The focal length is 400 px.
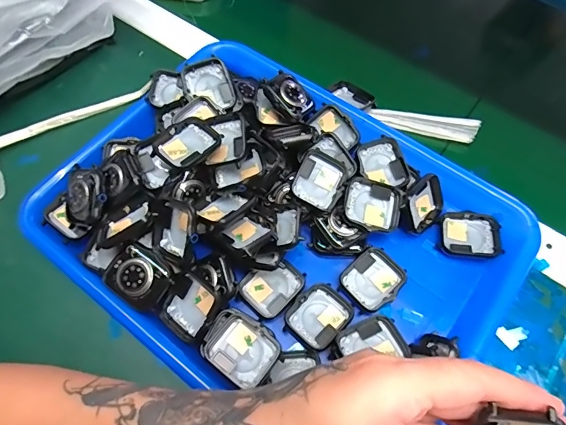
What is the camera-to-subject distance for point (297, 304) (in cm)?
29.2

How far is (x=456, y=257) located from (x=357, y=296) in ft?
0.280

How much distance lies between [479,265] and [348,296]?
10.4 cm

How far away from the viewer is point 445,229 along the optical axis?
321 mm

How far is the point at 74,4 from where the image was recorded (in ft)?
1.205

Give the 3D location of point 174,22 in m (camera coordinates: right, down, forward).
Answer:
(-0.165, -0.290, 0.613)

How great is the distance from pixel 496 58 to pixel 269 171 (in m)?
1.016

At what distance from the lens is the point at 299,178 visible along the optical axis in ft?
1.015

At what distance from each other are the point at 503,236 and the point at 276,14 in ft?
7.290

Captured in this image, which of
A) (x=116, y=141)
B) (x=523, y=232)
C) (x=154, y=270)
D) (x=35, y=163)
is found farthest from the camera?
(x=35, y=163)

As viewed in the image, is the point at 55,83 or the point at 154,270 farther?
the point at 55,83

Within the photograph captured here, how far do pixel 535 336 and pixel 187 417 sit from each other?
0.832 ft

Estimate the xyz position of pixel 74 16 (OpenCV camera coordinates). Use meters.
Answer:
(-0.195, -0.183, 0.376)

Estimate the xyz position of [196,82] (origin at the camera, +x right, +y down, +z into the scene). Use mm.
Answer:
(-71, -107, 330)

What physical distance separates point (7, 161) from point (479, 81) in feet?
3.870

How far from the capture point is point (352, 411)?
0.519 ft

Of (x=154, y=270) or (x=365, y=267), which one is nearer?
(x=154, y=270)

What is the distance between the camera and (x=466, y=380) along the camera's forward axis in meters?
0.167

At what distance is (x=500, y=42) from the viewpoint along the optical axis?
1010mm

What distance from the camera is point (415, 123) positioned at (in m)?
0.373

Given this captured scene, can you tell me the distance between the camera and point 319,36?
2386mm

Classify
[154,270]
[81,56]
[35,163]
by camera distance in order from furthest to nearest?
[81,56] → [35,163] → [154,270]

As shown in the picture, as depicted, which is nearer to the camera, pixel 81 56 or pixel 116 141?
pixel 116 141
